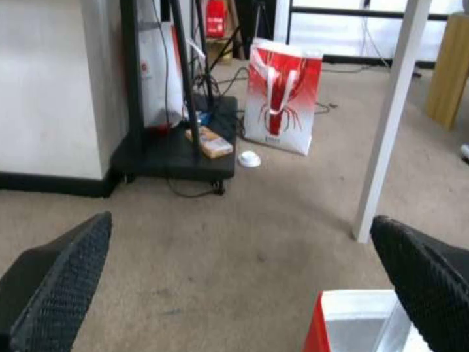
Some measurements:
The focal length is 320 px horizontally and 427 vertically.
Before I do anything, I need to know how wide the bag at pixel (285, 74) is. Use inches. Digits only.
10.8

